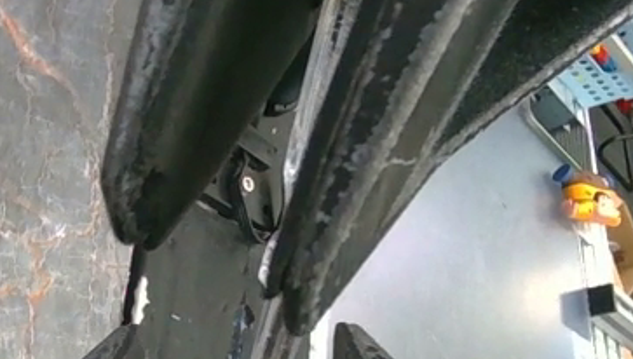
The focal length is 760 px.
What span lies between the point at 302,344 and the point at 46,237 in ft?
0.506

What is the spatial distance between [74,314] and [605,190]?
61.9 cm

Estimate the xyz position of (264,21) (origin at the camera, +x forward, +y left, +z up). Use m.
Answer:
(0.083, 0.006, 0.017)

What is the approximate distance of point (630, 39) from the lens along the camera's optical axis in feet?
3.016

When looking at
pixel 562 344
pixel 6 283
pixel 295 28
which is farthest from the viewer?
pixel 562 344

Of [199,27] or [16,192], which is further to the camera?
[16,192]

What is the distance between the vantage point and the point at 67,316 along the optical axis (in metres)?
0.296

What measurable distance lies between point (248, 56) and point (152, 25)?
0.048 feet

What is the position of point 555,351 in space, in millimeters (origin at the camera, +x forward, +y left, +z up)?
(646, -200, -146)

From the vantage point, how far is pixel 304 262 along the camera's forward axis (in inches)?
2.68

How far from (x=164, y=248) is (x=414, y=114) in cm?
28.8

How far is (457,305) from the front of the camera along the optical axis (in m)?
0.543

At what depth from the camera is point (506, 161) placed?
0.695 metres

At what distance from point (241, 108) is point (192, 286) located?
278mm

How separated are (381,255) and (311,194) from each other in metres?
0.423

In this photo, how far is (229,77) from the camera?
3.14 inches

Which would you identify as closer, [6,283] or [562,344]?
[6,283]

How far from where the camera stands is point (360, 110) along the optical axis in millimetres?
66

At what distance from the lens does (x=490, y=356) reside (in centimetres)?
55.6

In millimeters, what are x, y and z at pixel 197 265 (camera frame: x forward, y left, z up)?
(361, 58, -42)

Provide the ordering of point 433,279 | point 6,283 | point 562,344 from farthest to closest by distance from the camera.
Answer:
point 562,344 > point 433,279 > point 6,283

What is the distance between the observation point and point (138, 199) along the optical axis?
0.242ft
